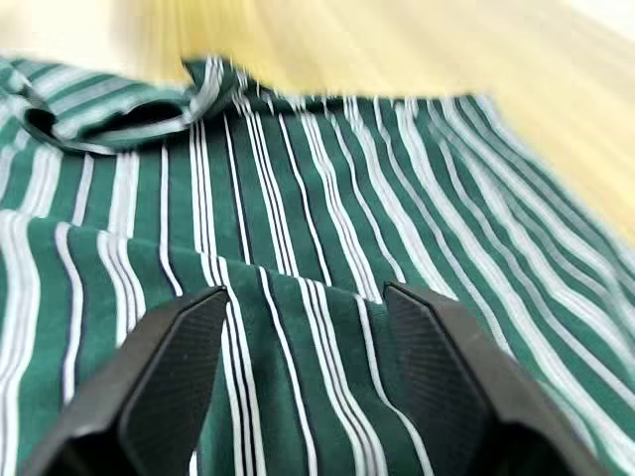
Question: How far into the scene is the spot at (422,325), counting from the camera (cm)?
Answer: about 7 cm

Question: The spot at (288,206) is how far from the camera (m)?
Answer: about 0.17 m

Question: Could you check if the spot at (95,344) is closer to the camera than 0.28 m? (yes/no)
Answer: yes

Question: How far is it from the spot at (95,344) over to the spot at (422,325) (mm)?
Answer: about 125 mm

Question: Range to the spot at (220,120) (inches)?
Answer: about 8 in

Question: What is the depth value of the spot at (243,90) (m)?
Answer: about 0.21 m

